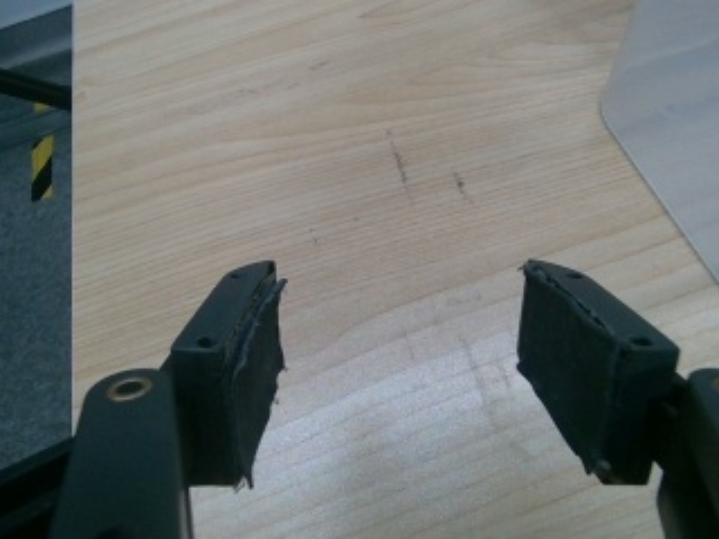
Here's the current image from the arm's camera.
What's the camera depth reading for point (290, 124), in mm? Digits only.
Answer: 229
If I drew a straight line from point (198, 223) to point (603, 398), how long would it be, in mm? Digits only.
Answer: 179
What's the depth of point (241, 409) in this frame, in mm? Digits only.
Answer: 75
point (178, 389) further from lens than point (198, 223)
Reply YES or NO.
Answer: NO
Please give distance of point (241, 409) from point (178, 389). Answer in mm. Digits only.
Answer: 10
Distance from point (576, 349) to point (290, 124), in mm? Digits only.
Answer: 181
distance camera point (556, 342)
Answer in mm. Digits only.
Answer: 90
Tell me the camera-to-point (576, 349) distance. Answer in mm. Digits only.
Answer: 83
